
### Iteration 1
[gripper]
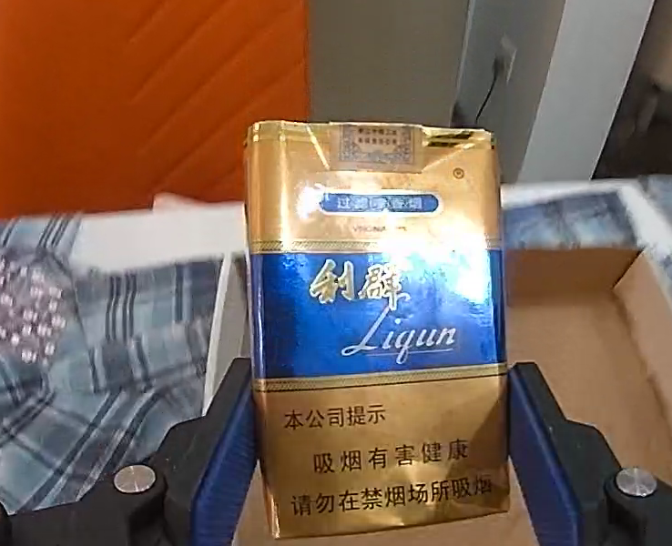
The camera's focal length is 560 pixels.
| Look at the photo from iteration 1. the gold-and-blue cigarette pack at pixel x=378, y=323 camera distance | 108 millimetres |

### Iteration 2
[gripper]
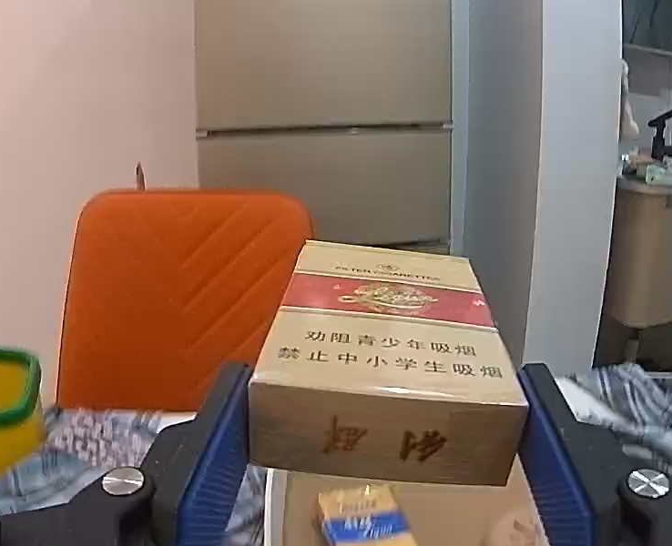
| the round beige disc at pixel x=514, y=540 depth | 326 millimetres |
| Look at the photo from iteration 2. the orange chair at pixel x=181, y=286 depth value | 707 millimetres |

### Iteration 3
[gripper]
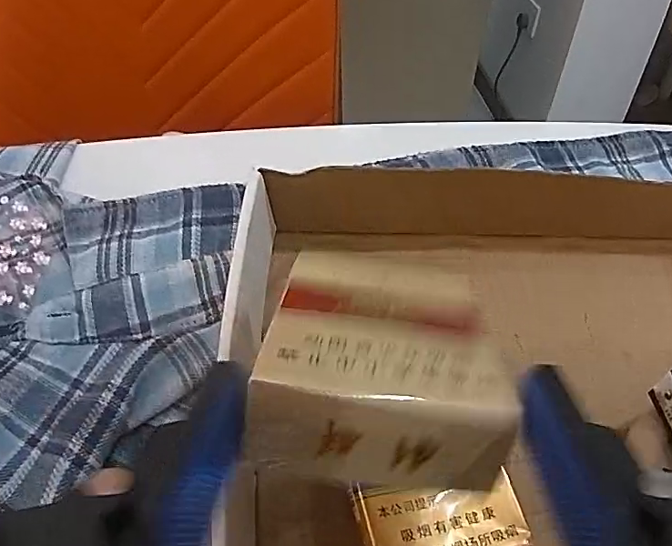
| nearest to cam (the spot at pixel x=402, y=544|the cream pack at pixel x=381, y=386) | the cream pack at pixel x=381, y=386 |
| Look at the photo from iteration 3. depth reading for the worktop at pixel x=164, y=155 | 301 millimetres |

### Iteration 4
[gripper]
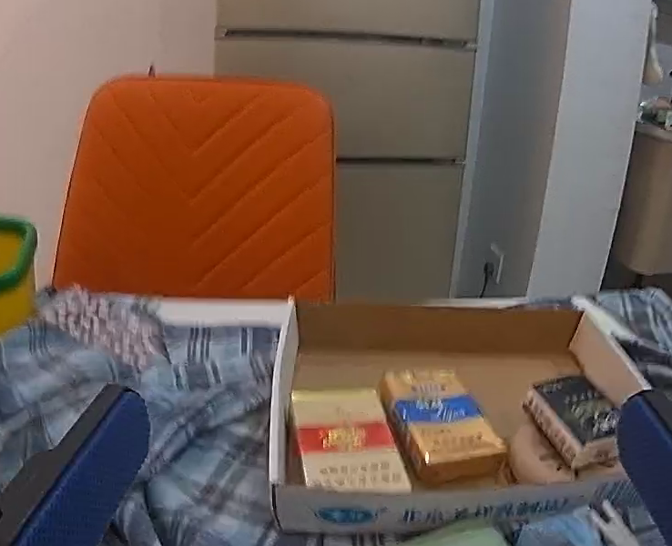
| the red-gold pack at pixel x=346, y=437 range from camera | 310 millimetres |
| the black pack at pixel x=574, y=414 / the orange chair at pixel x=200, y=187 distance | 514 millimetres |
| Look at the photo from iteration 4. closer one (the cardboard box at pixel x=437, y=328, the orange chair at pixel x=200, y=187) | the cardboard box |

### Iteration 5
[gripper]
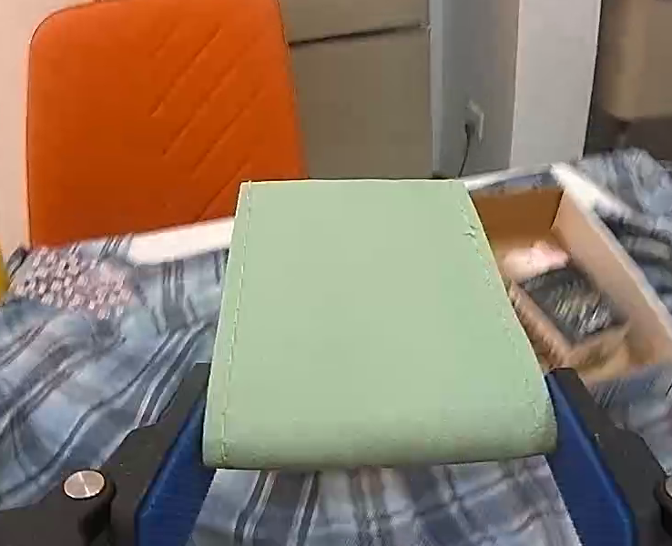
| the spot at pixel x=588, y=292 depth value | 311 millimetres |
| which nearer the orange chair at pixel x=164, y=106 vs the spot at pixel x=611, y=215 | the spot at pixel x=611, y=215 |
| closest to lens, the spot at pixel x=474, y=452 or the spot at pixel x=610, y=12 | the spot at pixel x=474, y=452 |
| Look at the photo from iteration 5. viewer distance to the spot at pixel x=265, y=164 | 627 millimetres |

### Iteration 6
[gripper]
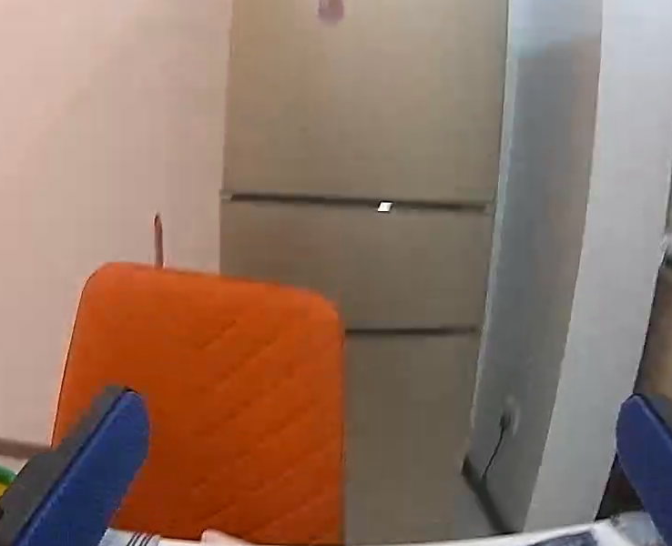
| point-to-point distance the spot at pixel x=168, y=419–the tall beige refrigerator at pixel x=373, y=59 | 685 millimetres |
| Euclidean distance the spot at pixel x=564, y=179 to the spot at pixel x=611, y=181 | 132 millimetres |
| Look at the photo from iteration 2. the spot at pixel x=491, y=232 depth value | 1537 millimetres |
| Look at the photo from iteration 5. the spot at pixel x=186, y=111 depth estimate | 617 millimetres |
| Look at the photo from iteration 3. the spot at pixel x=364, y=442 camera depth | 109 millimetres |
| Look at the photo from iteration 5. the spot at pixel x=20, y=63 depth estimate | 1308 millimetres |
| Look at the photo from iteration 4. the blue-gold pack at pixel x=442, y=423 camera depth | 329 millimetres |
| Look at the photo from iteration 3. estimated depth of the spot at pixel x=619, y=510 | 69 millimetres |
